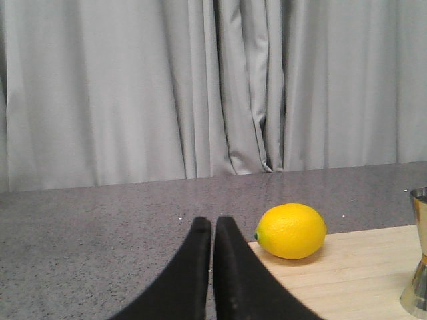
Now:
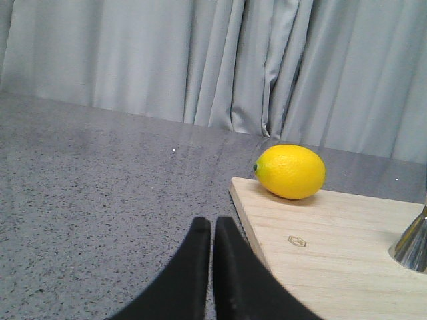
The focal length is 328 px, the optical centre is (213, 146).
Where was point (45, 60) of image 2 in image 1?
[45, 154]
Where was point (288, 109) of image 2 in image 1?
[284, 141]
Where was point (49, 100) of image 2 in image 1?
[56, 190]
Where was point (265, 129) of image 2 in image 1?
[266, 165]
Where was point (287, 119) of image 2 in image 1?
[285, 150]
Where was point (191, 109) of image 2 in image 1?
[190, 163]
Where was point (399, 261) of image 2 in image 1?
[411, 311]
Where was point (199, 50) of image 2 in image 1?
[185, 108]
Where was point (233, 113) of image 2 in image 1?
[232, 157]
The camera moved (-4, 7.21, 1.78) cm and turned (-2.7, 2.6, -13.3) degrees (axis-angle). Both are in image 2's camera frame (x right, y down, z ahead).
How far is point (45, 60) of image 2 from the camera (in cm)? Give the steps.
Same point in image 1: (45, 154)
Lens distortion: small
Without the rotation = (45, 154) rotated by (2.7, -2.6, 13.3) degrees = (30, 97)
Disparity in y = 97 − 60 = 37 px
Pixels from centre = 97 − 146 = -49 px
Depth = (focal length × move down − pixels from centre × move ahead) / disparity = (328 × 7.21 − (-49) × 1.78) / 37 = (2364.88 − (-87.22)) / 37 = 2452.1 / 37 = 66.3 cm
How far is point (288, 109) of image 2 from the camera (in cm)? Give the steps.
Same point in image 1: (284, 141)
Lens distortion: small
Without the rotation = (284, 141) rotated by (2.7, -2.6, 13.3) degrees = (270, 140)
Disparity in y = 140 − 109 = 31 px
Pixels from centre = 140 − 146 = -6 px
Depth = (focal length × move down − pixels from centre × move ahead) / disparity = (328 × 7.21 − (-6) × 1.78) / 31 = (2364.88 − (-10.68)) / 31 = 2375.56 / 31 = 76.6 cm
